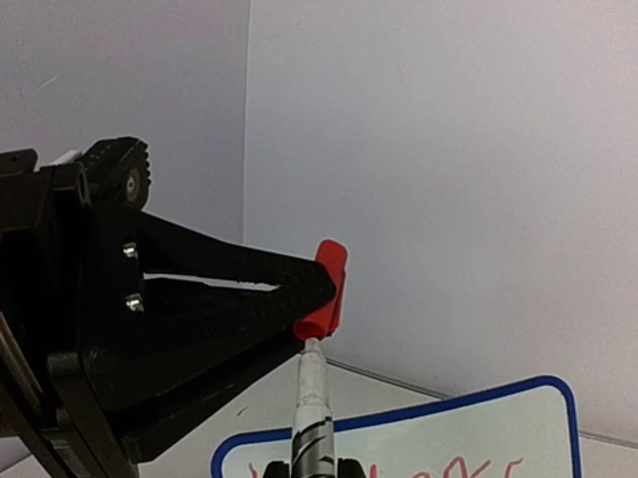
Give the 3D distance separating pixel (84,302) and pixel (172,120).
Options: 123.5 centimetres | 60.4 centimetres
60.4 centimetres
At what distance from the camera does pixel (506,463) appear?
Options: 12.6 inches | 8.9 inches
8.9 inches
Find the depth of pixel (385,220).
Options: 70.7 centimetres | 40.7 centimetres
70.7 centimetres
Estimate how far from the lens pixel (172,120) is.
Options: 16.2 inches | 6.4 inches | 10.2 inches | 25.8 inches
25.8 inches
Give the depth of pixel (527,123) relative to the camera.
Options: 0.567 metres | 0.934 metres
0.567 metres
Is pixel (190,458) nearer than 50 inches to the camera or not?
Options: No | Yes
Yes
